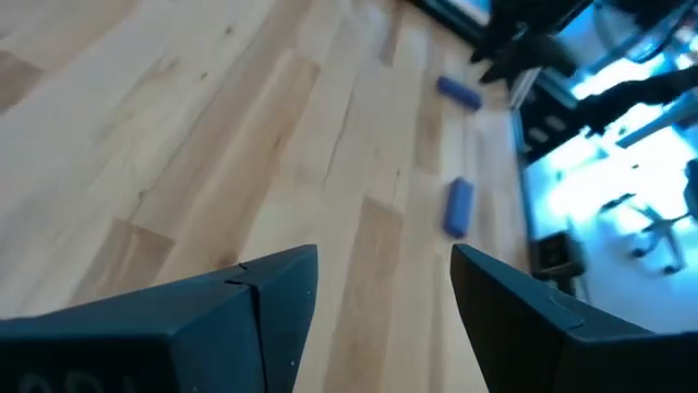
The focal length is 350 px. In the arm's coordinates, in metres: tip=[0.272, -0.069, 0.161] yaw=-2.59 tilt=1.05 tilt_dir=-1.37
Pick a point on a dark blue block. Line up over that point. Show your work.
Dark blue block: at (459, 205)
Where the gripper would land: (238, 355)
Error right in the picture ≈ 0.209 m
Error up in the picture ≈ 0.170 m
Picture right, in the arm's axes = (cos(yaw), sin(yaw)) = (cos(-2.59), sin(-2.59)) = (-0.852, -0.524)
Picture up, in the arm's axes = (-sin(yaw), cos(yaw)) = (0.524, -0.852)
Move = error right × picture right + error up × picture up = 0.209 × (-0.852, -0.524) + 0.170 × (0.524, -0.852) = (-0.089, -0.254) m
Goal = tip + move = (0.272, -0.069) + (-0.089, -0.254) = (0.183, -0.323) m
Length of the move = √((-0.089)² + (-0.254)²) = 0.269 m
Lined up already (within 0.02 m)? 0.269 ≥ 0.02, so no
